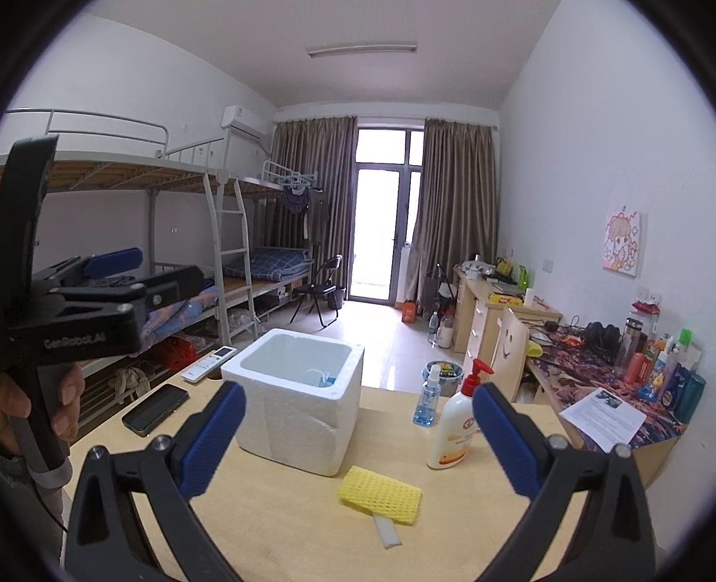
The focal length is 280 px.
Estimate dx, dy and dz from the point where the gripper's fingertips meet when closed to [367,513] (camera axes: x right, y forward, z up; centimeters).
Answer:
(1.1, 16.9, -25.0)

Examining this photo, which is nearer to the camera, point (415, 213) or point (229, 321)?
point (229, 321)

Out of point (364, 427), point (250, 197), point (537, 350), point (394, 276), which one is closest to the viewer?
point (364, 427)

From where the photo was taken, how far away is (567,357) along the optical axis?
80.7 cm

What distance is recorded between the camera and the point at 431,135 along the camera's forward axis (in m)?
3.133

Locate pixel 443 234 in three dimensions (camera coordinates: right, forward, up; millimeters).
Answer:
(1111, 3405, 923)

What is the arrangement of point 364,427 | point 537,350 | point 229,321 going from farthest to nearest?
point 229,321, point 537,350, point 364,427

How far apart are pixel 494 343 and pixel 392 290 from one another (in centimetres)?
238.7

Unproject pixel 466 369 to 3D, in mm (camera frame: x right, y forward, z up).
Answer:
(798, 1873, -473)

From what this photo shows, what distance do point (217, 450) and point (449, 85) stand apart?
392.4cm

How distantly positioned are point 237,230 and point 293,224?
2.767 ft

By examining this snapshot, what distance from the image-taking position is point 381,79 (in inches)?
103.26

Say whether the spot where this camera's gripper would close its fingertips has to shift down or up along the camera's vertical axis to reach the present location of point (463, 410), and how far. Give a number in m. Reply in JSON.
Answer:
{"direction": "down", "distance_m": 0.112}

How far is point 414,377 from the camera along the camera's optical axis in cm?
212.3

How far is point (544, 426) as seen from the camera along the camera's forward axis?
0.464m

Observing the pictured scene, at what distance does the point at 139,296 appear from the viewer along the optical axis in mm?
96

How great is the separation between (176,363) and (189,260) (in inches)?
60.84

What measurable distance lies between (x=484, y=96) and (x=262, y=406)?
4.054m

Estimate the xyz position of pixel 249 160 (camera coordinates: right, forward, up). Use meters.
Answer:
(-1.547, 3.272, 2.044)

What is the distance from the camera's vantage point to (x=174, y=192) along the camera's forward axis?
7.327 ft

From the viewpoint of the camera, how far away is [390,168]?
353.8cm

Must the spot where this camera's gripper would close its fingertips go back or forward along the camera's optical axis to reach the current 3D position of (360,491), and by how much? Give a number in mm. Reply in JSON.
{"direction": "forward", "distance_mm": 177}

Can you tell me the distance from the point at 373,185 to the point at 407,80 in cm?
161.8

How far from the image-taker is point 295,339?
1.583 ft

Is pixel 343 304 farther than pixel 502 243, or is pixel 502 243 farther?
pixel 343 304

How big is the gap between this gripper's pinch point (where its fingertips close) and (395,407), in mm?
468
